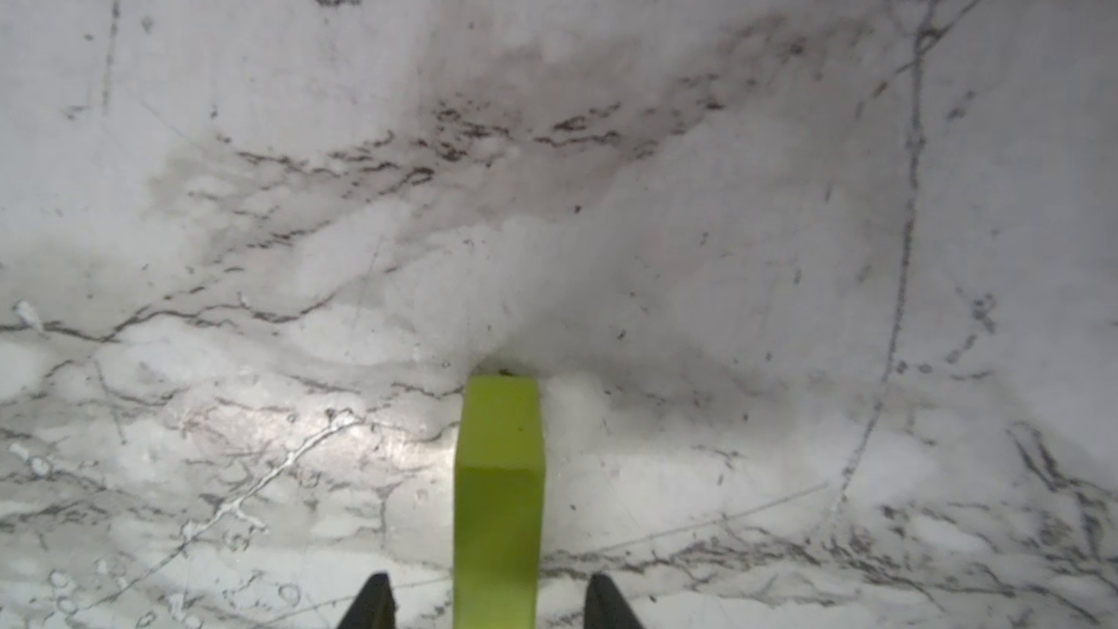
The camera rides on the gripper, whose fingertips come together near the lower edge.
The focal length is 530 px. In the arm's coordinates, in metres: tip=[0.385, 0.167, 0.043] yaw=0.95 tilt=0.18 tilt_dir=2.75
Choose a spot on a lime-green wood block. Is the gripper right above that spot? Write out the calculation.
Lime-green wood block: at (497, 547)
Spot straight below the gripper: (488, 606)
Offset right in the image ≈ 0.002 m
Offset up in the image ≈ 0.015 m
Image right, in the arm's axes = (cos(yaw), sin(yaw)) = (cos(0.95), sin(0.95)) = (0.582, 0.813)
Image up, in the arm's axes = (-sin(yaw), cos(yaw)) = (-0.813, 0.582)
Move = offset right · image right + offset up · image up = 0.002 · (0.582, 0.813) + 0.015 · (-0.813, 0.582) = (-0.011, 0.010) m
Target = tip + move = (0.385, 0.167) + (-0.011, 0.010) = (0.374, 0.177) m
Length of the move = √((-0.011)² + 0.010²) = 0.015 m
Lined up (within 0.02 m)? 0.015 < 0.02, so yes
